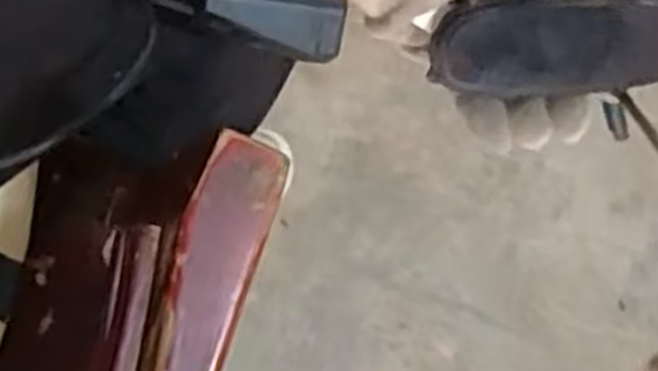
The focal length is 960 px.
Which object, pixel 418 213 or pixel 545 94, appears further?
pixel 418 213

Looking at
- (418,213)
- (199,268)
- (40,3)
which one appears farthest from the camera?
(418,213)

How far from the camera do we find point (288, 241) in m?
0.938

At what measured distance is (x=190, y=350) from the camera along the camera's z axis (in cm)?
28.0

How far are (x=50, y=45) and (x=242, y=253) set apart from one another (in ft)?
0.745

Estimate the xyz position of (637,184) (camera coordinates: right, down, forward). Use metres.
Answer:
(0.299, -0.002, 0.967)

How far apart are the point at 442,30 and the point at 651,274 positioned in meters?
0.580

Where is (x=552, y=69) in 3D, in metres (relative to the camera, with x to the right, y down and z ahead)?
(0.109, -0.057, 0.476)

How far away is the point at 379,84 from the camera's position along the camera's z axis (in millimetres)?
961

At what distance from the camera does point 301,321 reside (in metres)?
0.936

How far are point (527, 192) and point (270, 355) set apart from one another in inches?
11.61

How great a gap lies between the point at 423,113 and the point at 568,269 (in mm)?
204

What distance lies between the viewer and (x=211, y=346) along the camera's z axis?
28.2 cm

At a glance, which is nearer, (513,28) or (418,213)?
(513,28)

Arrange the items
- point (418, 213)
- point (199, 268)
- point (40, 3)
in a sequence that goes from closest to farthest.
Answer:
1. point (199, 268)
2. point (40, 3)
3. point (418, 213)

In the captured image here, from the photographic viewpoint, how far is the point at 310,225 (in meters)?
0.945

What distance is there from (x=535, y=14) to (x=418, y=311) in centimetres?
51.7

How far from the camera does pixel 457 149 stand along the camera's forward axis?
3.162 ft

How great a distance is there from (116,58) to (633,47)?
258mm

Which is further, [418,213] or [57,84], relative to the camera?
[418,213]

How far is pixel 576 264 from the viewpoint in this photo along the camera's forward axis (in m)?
0.959

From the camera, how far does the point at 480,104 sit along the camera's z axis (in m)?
0.491

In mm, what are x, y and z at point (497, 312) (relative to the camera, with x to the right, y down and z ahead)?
(159, 120, 943)
